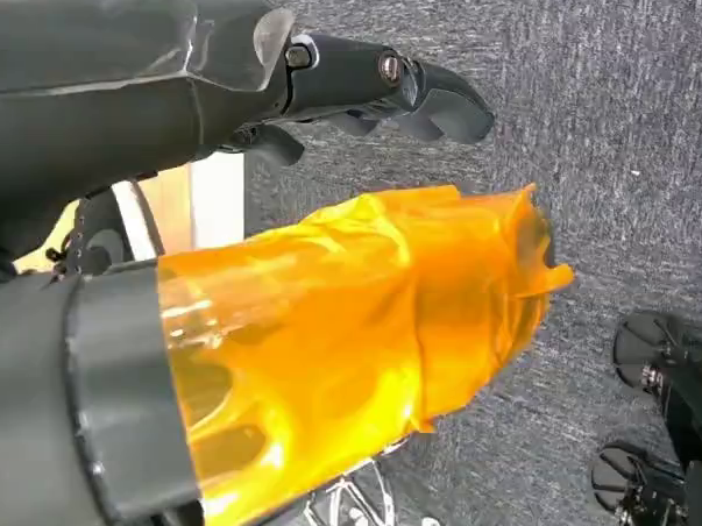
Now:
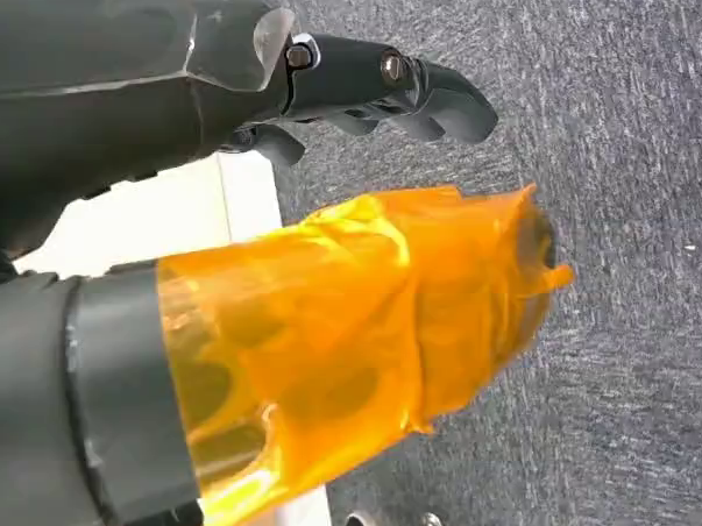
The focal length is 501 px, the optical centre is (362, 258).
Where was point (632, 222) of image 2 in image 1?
[594, 138]
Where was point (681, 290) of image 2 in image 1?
[614, 208]
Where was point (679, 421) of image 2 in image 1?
[574, 316]
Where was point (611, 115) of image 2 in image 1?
[610, 27]
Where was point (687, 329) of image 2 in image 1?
[607, 243]
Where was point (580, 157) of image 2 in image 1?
[567, 62]
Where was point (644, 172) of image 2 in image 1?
[620, 93]
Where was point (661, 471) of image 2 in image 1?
[547, 352]
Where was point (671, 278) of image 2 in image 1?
[609, 196]
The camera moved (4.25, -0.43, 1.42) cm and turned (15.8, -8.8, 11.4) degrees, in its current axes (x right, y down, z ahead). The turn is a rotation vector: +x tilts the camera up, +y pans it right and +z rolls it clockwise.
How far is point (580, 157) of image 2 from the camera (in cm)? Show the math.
Match in image 1: (567, 62)
Lens distortion: small
Corrected for the turn = (567, 62) rotated by (-15.8, 8.8, -11.4) degrees = (612, 158)
Disparity in x = 612 − 580 = 32 px
Pixels from centre = 612 − 362 = 250 px
Depth = (focal length × move right − pixels from centre × move ahead) / disparity = (501 × 4.25 − 250 × 1.42) / 32 = (2129.25 − 355) / 32 = 1774.25 / 32 = 55.4 cm
